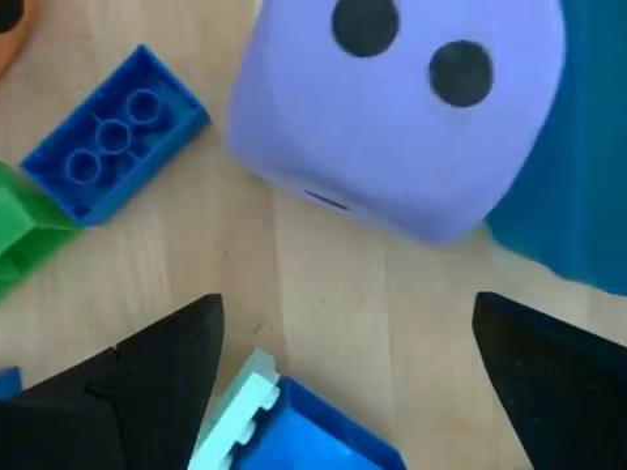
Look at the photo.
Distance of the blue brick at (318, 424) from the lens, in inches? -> Approximately 6.0 inches.
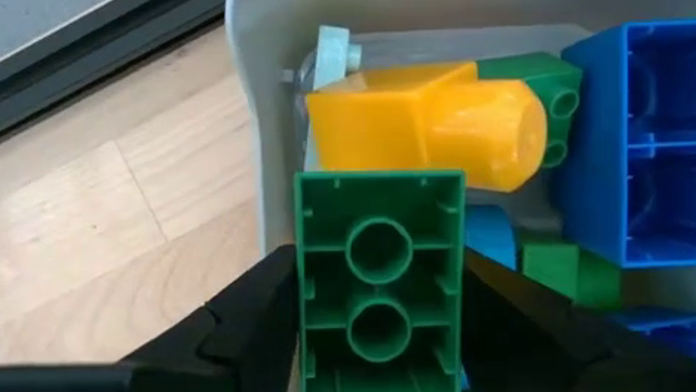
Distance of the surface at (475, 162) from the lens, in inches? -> Approximately 4.4 inches.
